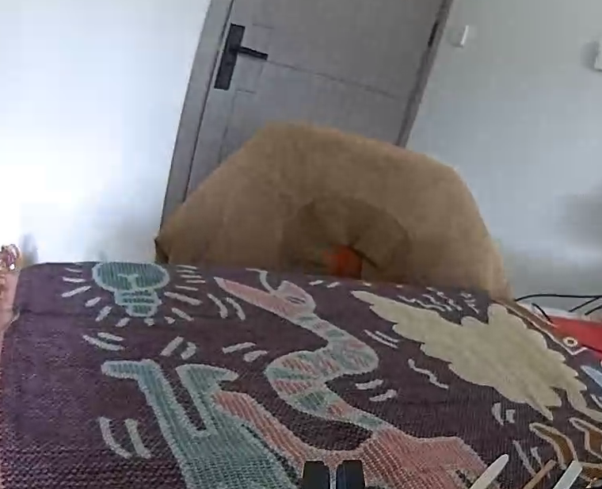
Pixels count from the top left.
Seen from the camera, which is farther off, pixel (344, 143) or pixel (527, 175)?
Pixel (527, 175)
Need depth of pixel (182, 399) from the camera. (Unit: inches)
11.9 in
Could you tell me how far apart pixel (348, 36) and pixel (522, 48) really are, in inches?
24.2 in
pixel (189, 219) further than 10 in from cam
Yes
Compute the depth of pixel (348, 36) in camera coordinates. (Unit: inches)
66.3 in
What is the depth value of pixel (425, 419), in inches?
13.8 in
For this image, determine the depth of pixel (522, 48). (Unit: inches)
54.5 in
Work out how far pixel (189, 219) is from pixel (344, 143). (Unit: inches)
11.5 in
